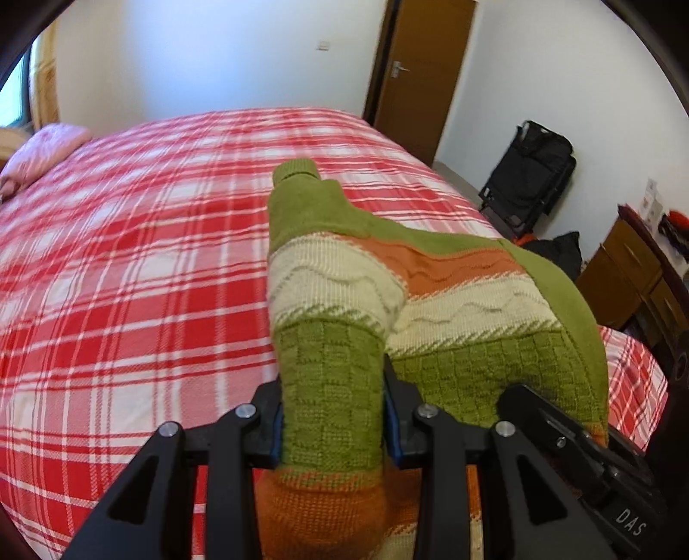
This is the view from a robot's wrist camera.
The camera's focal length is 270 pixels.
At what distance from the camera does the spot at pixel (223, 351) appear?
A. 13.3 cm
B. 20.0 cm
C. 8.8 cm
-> B. 20.0 cm
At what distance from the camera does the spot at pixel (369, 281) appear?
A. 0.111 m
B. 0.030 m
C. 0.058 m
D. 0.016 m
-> A. 0.111 m
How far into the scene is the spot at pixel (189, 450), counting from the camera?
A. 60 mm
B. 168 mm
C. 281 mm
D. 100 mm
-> A. 60 mm
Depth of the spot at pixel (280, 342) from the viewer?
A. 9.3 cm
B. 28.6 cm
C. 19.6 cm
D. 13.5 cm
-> A. 9.3 cm
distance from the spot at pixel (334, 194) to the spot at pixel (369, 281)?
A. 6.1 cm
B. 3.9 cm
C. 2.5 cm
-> A. 6.1 cm
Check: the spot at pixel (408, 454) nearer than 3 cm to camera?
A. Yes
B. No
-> B. No
